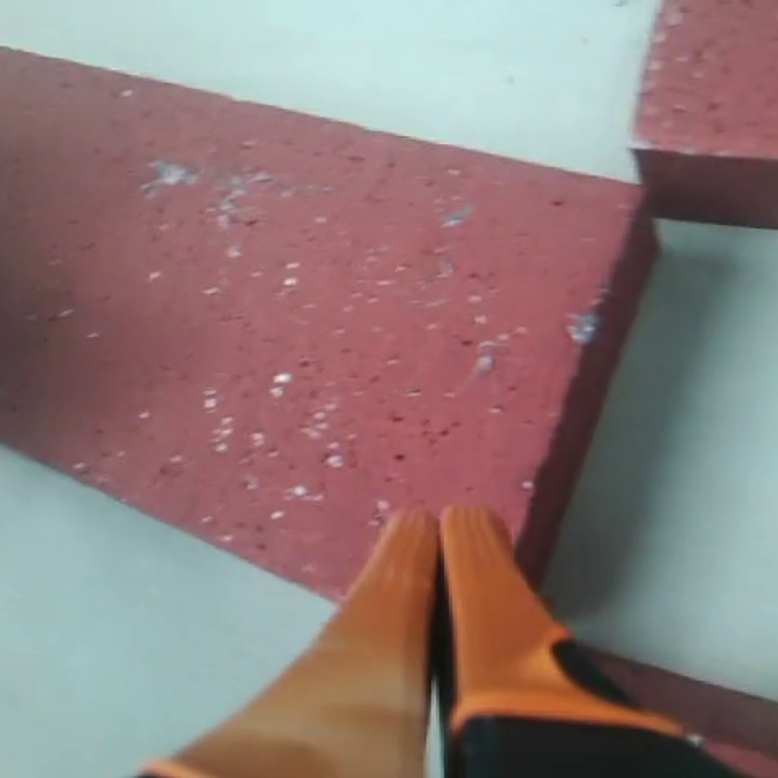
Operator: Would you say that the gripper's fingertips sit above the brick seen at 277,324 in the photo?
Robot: No.
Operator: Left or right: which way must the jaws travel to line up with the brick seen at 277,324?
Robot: Left, as far as I can tell.
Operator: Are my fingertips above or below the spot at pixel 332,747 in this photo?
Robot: The fingertips appear above the spot at pixel 332,747 in the photo.
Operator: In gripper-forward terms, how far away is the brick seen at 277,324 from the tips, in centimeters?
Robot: 11.2cm in the pointing direction.
